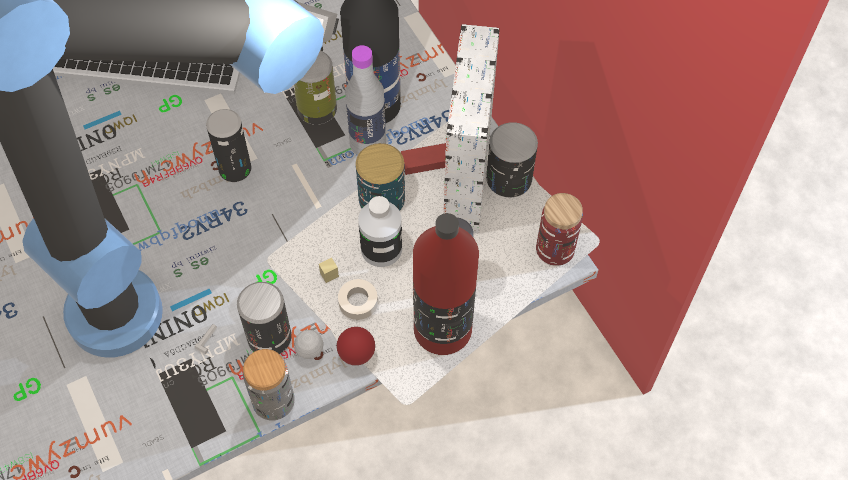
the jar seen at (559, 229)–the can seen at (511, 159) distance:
14 centimetres.
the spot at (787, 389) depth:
251 centimetres.
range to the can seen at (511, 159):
176 centimetres.
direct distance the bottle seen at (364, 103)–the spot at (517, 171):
26 centimetres.
